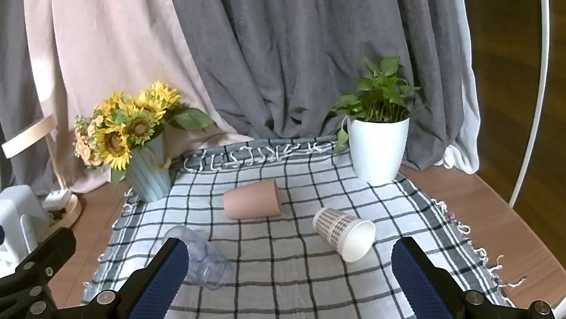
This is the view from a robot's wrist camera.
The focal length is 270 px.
Is the sunflower vase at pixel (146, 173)'s pixel x-coordinate less than half the image width?
yes
With left and right reversed by mistake, which of the sunflower vase or the patterned paper cup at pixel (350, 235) would be picked as 'the one on the left'?
the patterned paper cup
Suppose you tipped the photo onto its side so its top edge faced right. Which of the patterned paper cup or the sunflower vase would sit nearer the left edge?
the patterned paper cup
Using clock directions with 12 straight ahead, is the white plant pot at pixel (377, 145) nearer 9 o'clock or 3 o'clock for someone in front of the camera facing it?
9 o'clock
